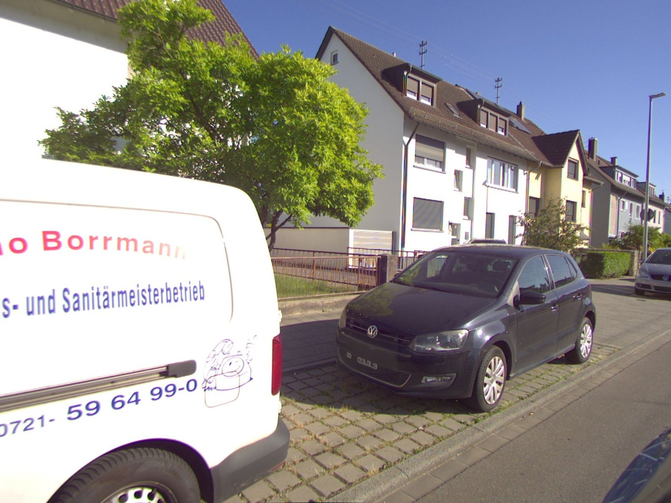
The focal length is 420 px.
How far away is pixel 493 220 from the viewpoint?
2340 centimetres

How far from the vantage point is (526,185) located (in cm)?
2569

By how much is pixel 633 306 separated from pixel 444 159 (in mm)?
11516

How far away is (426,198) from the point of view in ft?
62.8

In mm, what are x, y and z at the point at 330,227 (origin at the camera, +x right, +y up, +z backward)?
(-200, 911, -16776)

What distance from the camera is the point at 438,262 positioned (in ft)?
16.2

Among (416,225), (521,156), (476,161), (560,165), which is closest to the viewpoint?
(416,225)

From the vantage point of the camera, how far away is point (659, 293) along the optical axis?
42.2 feet

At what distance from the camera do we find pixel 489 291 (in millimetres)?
4210

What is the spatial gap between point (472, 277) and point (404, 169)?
1338 cm

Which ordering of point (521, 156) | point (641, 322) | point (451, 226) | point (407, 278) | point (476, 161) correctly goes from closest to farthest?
point (407, 278)
point (641, 322)
point (451, 226)
point (476, 161)
point (521, 156)

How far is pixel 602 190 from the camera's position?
126ft

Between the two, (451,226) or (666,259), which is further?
(451,226)

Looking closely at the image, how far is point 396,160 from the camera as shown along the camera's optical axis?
59.2ft

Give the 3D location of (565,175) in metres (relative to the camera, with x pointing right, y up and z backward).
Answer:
(14.59, 4.67, -27.05)

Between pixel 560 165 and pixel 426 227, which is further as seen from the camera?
pixel 560 165

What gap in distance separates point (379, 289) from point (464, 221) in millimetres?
17997

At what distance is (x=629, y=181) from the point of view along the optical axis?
42.1 meters

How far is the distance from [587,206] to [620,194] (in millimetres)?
9613

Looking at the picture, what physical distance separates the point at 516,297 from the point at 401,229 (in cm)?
1388

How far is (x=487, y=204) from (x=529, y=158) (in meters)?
5.66

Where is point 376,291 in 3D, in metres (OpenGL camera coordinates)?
(0.44, -0.43, -4.58)
